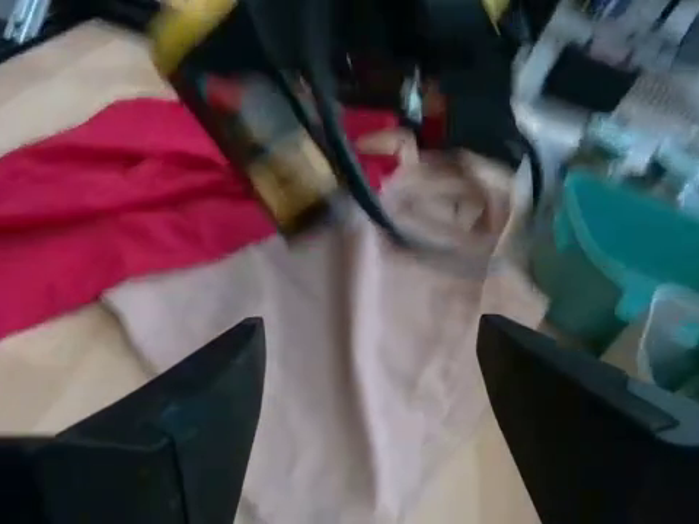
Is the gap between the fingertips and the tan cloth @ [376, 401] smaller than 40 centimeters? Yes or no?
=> Yes
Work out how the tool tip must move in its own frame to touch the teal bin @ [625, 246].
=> Right 27.4 centimeters, down 8.8 centimeters, forward 33.1 centimeters
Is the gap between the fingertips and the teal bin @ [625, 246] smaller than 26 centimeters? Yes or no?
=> No
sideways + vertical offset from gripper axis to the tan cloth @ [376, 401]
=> Right 1.9 centimeters, down 12.2 centimeters
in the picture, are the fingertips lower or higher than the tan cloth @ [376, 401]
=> Higher
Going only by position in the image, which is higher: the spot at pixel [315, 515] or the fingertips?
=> The fingertips
